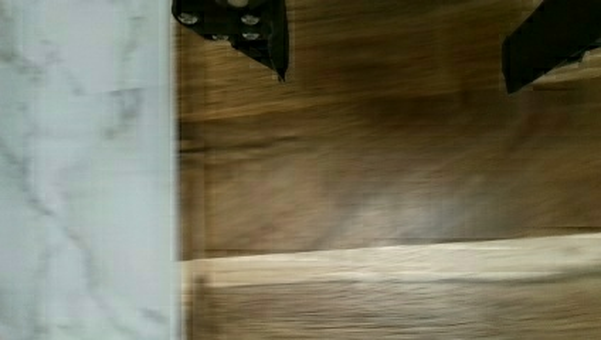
1. Estimate depth: the spot at <569, 118>.
Depth: 20.6 cm.
2. Tell me: the spot at <372, 240> or the spot at <129, 89>, which is nearer the camera?
The spot at <372, 240> is in front.
3. How far into the scene is the spot at <583, 303>, counting from the camera?
Approximately 20.1 cm.
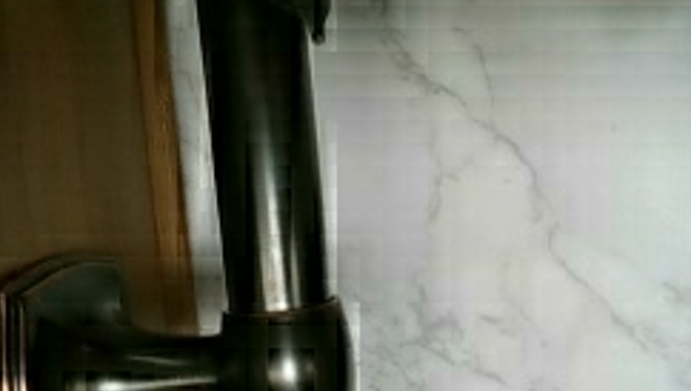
4. Estimate depth: the spot at <35, 1>.
Depth: 18.9 cm.
5. Tell me: the spot at <324, 332> or the spot at <184, 263>, which is nearer the camera?
The spot at <324, 332> is in front.
6. How far into the scene is the spot at <449, 175>, counting from the camera?
Approximately 24.6 cm.
